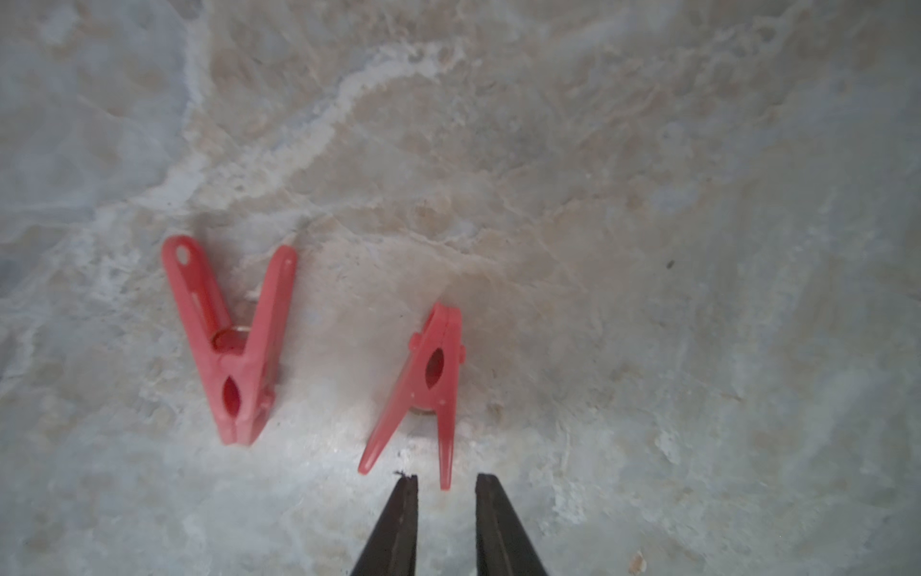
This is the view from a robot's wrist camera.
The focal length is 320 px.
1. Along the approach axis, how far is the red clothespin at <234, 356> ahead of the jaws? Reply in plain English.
1.0 cm ahead.
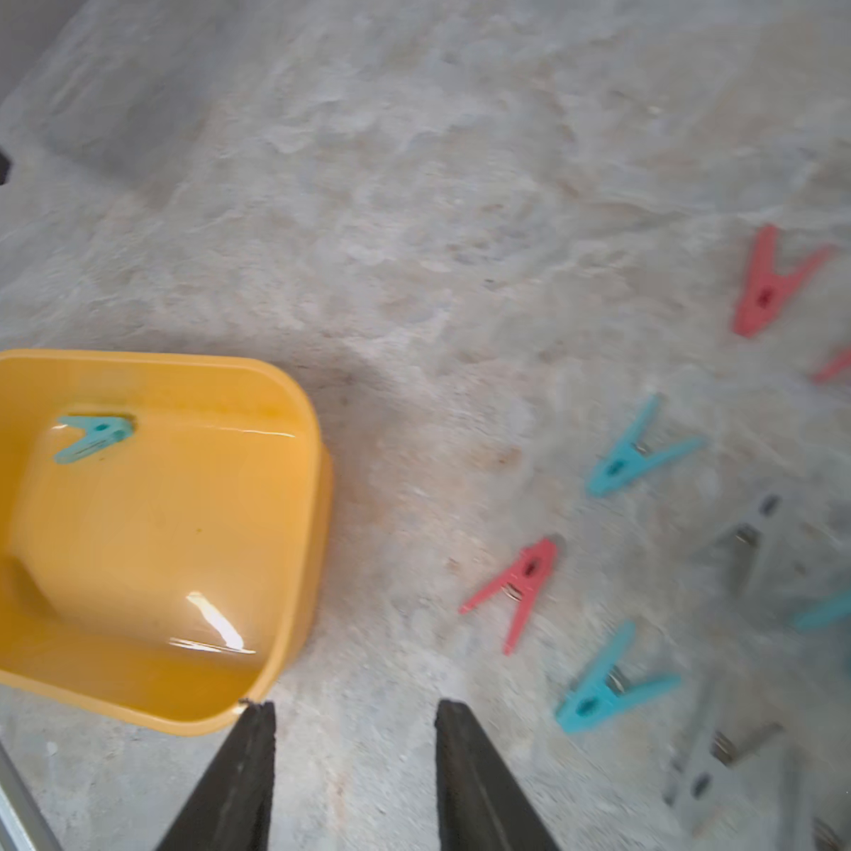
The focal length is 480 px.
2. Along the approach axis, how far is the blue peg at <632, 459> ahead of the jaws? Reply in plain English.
14.7 cm ahead.
